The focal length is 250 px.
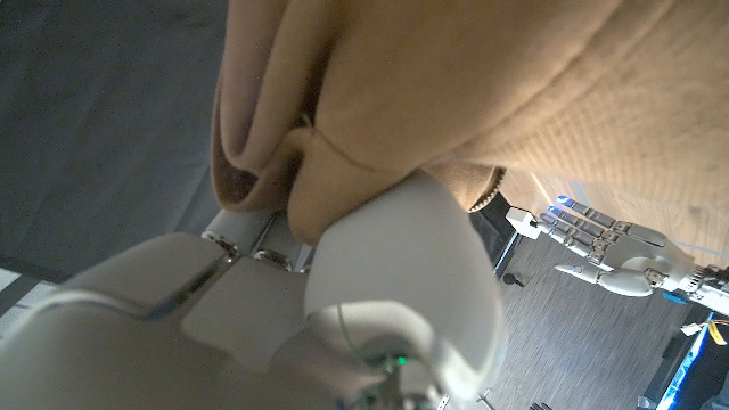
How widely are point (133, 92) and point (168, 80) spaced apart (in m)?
0.076

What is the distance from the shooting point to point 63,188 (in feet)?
1.933

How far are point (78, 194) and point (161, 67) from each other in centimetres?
35.0

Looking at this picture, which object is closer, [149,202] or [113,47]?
[113,47]

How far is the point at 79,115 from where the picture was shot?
0.546 metres

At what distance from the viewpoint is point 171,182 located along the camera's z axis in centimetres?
64.2

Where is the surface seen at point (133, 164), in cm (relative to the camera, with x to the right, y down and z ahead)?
(-54.2, -10.3, 60.6)

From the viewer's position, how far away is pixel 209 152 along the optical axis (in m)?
0.638

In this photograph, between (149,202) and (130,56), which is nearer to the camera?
(130,56)

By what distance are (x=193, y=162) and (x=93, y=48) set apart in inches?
10.11

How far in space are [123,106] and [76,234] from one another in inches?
13.04

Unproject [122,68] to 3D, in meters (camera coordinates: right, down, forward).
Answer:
(-0.502, -0.278, 0.534)

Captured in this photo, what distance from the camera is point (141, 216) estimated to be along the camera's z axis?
65.4cm

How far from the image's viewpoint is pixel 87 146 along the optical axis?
1.873ft

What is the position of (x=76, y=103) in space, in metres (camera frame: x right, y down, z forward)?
(-0.602, -0.213, 0.538)

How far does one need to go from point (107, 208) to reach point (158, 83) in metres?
0.321

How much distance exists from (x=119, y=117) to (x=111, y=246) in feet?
1.034

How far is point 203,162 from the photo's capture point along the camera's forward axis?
644 millimetres

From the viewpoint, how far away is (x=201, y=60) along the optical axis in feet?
1.845

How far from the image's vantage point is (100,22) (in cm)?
49.9
